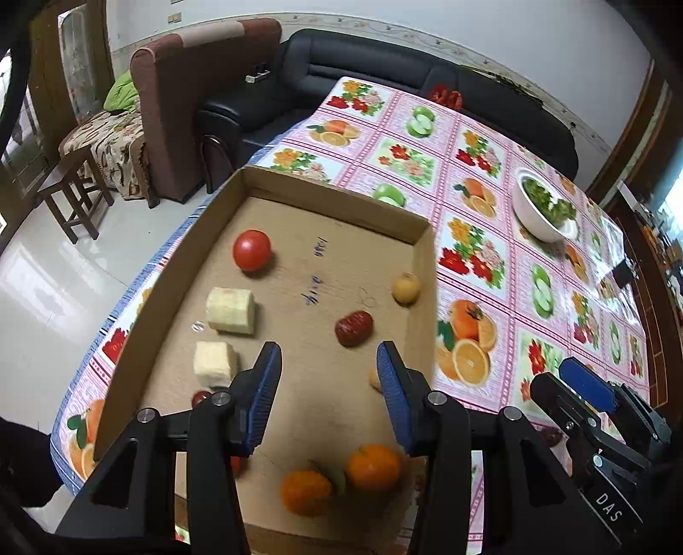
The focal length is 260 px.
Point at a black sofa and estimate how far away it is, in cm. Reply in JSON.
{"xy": [384, 77], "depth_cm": 105.3}
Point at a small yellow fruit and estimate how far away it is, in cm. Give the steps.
Location: (407, 288)
Opposite edges: (401, 305), (411, 274)
Size in the image = √((411 − 401)² + (305 − 274)²) = 33 px
Real size ≈ 2.9 cm
Depth = focal length × real size / size in the image = 260 × 2.9 / 33 = 22.8 cm
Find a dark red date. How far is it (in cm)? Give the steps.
Location: (353, 328)
Opposite edges: (336, 339), (373, 319)
Size in the image = √((373 − 336)² + (339 − 319)²) = 42 px
Real size ≈ 3.2 cm
Depth = focal length × real size / size in the image = 260 × 3.2 / 42 = 19.8 cm
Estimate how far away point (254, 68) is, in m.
1.083
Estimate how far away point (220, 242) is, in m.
0.236
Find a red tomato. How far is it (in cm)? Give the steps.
Location: (252, 250)
Opposite edges: (247, 229), (257, 273)
Size in the image = √((257 − 247)² + (273 − 229)²) = 45 px
Real size ≈ 3.7 cm
Depth = focal length × real size / size in the image = 260 × 3.7 / 45 = 21.4 cm
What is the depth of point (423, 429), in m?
0.066
